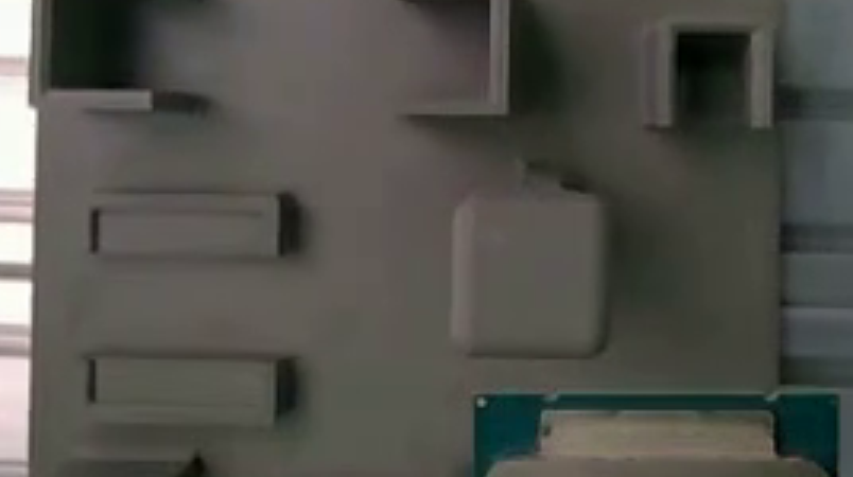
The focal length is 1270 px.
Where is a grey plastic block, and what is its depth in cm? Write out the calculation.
Location: (412, 211)
Edge pixels: (36, 305), (778, 305)
Apparent span = 778 - 36 = 742 px
True span ≈ 21.7 cm
Depth = focal length · true span / apparent span = 1270 · 21.7 / 742 = 37.1 cm
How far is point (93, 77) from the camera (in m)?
0.36
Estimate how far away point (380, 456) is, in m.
0.37
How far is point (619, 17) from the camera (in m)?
0.37
